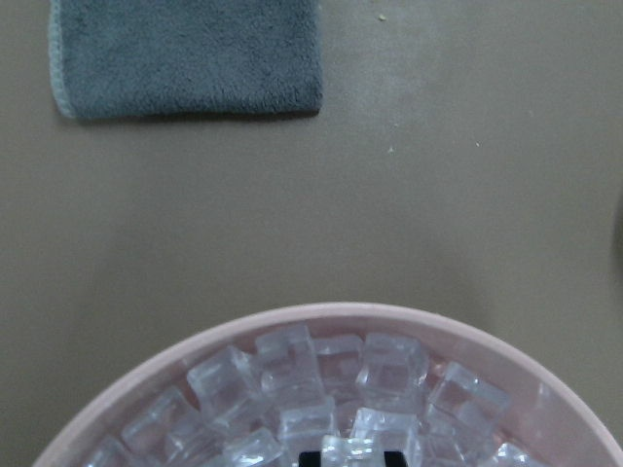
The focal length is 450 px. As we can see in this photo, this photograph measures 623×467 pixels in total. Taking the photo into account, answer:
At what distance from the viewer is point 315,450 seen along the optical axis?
166 mm

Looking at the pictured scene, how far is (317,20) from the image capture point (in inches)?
8.81

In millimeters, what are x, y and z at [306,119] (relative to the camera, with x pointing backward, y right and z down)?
(-226, -3, -57)

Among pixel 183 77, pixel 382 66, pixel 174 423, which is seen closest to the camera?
pixel 174 423

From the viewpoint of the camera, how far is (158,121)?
21.8cm

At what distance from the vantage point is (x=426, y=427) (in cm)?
17.4

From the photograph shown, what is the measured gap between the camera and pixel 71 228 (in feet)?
0.696

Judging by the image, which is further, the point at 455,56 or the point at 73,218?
the point at 455,56

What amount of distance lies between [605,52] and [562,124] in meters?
0.049

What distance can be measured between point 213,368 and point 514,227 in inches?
6.60

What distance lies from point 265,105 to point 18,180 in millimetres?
121

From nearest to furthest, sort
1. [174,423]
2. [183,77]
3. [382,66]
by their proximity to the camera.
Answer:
[174,423]
[183,77]
[382,66]

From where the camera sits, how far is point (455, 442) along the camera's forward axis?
171 mm

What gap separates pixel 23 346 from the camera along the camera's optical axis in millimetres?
208

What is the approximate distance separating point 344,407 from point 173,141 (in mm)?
144

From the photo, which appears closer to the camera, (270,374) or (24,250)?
(270,374)

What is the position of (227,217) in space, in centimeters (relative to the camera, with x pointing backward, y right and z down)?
(-22.0, -4.2, -0.7)

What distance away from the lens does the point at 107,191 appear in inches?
8.45

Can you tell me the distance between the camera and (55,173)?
212 mm

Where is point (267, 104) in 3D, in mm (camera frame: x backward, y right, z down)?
(-216, -22, -61)

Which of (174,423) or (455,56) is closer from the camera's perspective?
(174,423)

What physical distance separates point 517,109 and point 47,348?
0.263 metres

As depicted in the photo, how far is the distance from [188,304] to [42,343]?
69 millimetres
